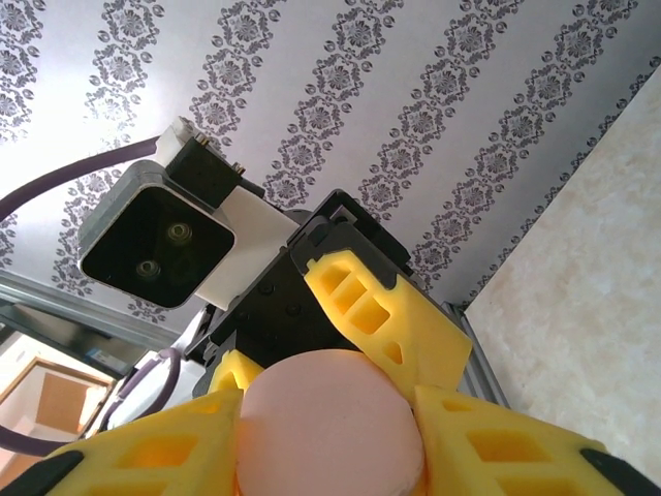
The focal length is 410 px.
How far does the surface at column 131, row 186 sit from the surface at column 647, row 359? Roughly is fine. Write numbers in words.
Answer:
Four hundred thirty-four millimetres
How far does the surface at column 38, row 33 sit from the surface at column 264, row 257? Roughly is fine. Write numbers in words.
Answer:
Five hundred seventy-eight millimetres
How far does the surface at column 446, row 423 sit from the surface at column 432, row 333? Roughly is fine. Write numbers in words.
Answer:
Forty-two millimetres
Order the surface at column 38, row 33 and the surface at column 432, row 333 by distance to the camera: which is closest?
Answer:
The surface at column 432, row 333
